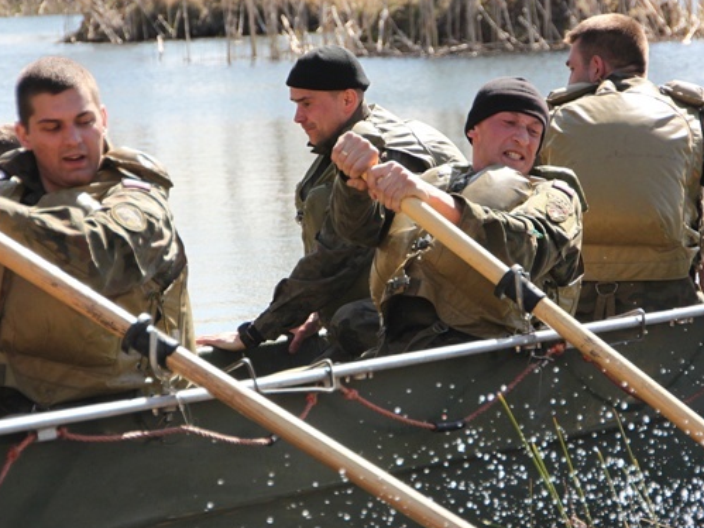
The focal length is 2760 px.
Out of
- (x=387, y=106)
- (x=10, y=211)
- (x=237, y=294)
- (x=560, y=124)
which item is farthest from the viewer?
(x=387, y=106)

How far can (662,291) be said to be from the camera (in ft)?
35.7

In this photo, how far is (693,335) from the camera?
979cm

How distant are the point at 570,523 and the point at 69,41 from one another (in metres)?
58.3

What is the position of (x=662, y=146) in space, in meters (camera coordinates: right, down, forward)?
(1.19, -0.45, 10.59)

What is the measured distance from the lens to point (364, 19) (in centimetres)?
5211

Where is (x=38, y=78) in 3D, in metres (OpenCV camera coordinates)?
(-0.89, -0.53, 7.81)

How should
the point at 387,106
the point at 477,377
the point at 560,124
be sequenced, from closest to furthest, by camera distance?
the point at 477,377 → the point at 560,124 → the point at 387,106

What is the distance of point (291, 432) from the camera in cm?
730

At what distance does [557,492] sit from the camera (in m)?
9.70

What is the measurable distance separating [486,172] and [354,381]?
0.93 m

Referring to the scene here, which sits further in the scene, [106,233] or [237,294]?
[237,294]

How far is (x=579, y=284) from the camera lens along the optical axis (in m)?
9.41

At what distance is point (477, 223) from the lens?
8356 mm

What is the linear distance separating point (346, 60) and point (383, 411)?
7.16ft

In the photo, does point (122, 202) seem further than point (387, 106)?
No

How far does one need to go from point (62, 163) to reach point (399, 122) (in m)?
2.73

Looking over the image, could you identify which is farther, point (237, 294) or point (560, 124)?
point (237, 294)

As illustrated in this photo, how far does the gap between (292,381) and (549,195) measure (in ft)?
4.01

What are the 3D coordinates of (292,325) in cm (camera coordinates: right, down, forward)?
(-22, 23, 1047)

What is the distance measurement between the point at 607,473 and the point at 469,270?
870 millimetres

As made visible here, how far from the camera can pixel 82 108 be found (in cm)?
787

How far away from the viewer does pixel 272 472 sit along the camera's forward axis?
8308 millimetres
